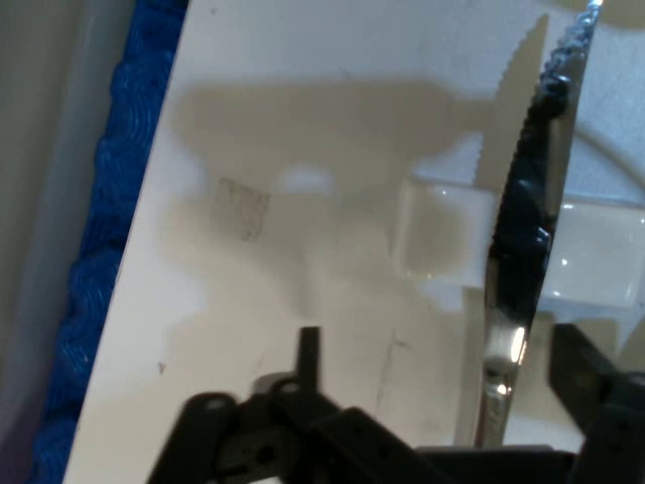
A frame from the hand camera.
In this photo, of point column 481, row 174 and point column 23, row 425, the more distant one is point column 23, row 425.
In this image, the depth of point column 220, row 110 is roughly 8 inches.
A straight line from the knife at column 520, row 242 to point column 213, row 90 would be 4 inches long.
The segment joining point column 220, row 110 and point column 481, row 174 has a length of 4 inches.
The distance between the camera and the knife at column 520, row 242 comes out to 7 inches.
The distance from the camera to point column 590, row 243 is 7 inches.
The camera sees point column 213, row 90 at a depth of 8 inches.
